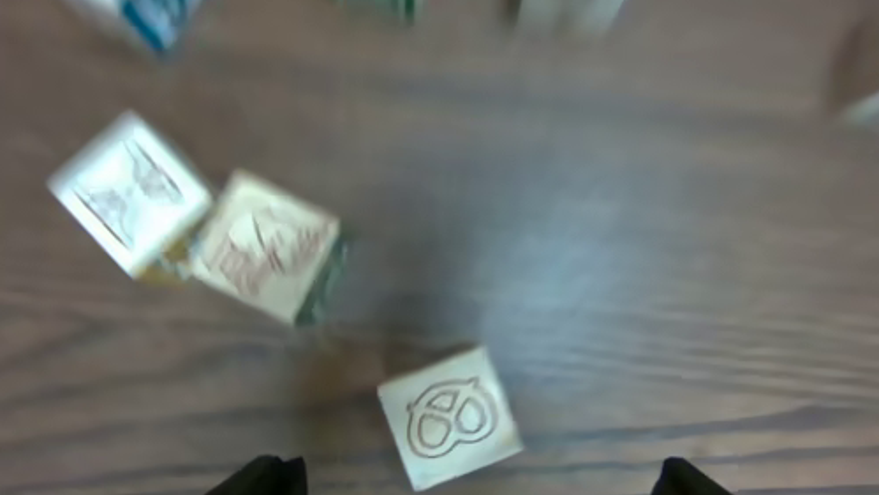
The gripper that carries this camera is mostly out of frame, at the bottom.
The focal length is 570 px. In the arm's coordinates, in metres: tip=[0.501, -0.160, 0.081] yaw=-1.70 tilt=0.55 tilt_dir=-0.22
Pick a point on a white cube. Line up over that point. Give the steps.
White cube: pixel (446, 409)
Where the gripper would land: (442, 440)
Error right in the image ≈ 0.001 m
Error up in the image ≈ 0.008 m
Image right, in the arm's axes = (cos(yaw), sin(yaw)) = (cos(-1.70), sin(-1.70)) = (-0.129, -0.992)
Image up, in the arm's axes = (-sin(yaw), cos(yaw)) = (0.992, -0.129)
Move = error right × image right + error up × image up = 0.001 × (-0.129, -0.992) + 0.008 × (0.992, -0.129) = (0.008, -0.002) m
Target = tip + move = (0.501, -0.160) + (0.008, -0.002) = (0.509, -0.162) m
Distance to move = √(0.008² + (-0.002)²) = 0.008 m
Lined up before the move (within 0.02 m)? 0.008 < 0.02, so yes
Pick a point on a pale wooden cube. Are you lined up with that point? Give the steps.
Pale wooden cube: pixel (129, 189)
Where the gripper would land: (442, 440)
Error right in the image ≈ -0.082 m
Error up in the image ≈ 0.064 m
Image right, in the arm's axes = (cos(yaw), sin(yaw)) = (cos(-1.70), sin(-1.70)) = (-0.129, -0.992)
Image up, in the arm's axes = (-sin(yaw), cos(yaw)) = (0.992, -0.129)
Move = error right × image right + error up × image up = -0.082 × (-0.129, -0.992) + 0.064 × (0.992, -0.129) = (0.074, 0.073) m
Target = tip + move = (0.501, -0.160) + (0.074, 0.073) = (0.575, -0.087) m
Distance to move = √(0.074² + 0.073²) = 0.104 m
Lined up (within 0.02 m)? 0.104 ≥ 0.02, so no
